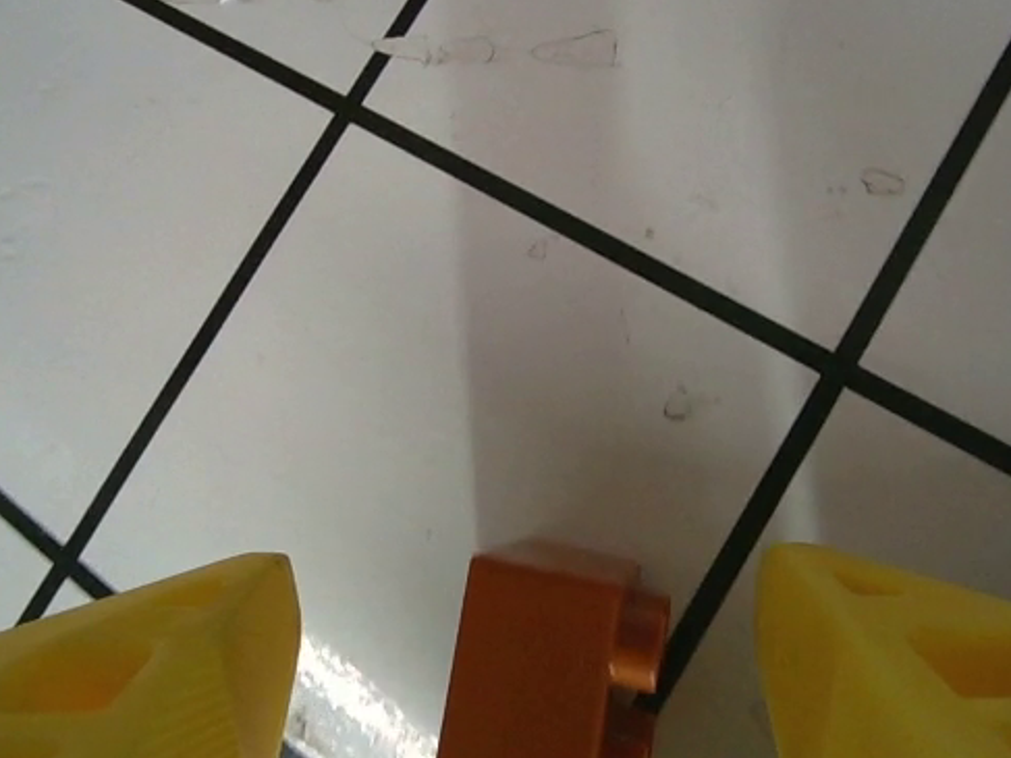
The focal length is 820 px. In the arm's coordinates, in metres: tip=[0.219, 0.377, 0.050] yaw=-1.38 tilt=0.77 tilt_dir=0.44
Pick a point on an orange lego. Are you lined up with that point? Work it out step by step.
Orange lego: at (549, 667)
Going straight down, the gripper lands at: (538, 588)
Gap right in the image ≈ 0.000 m
Gap up in the image ≈ -0.009 m
Image right, in the arm's axes = (cos(yaw), sin(yaw)) = (cos(-1.38), sin(-1.38)) = (0.190, -0.982)
Image up, in the arm's axes = (-sin(yaw), cos(yaw)) = (0.982, 0.190)
Move = gap right × image right + gap up × image up = 0.000 × (0.190, -0.982) + (-0.009) × (0.982, 0.190) = (-0.009, -0.002) m
New position = tip + move = (0.219, 0.377) + (-0.009, -0.002) = (0.210, 0.375) m
Length of the move = √((-0.009)² + (-0.002)²) = 0.009 m
Lined up (within 0.02 m)? 0.009 < 0.02, so yes
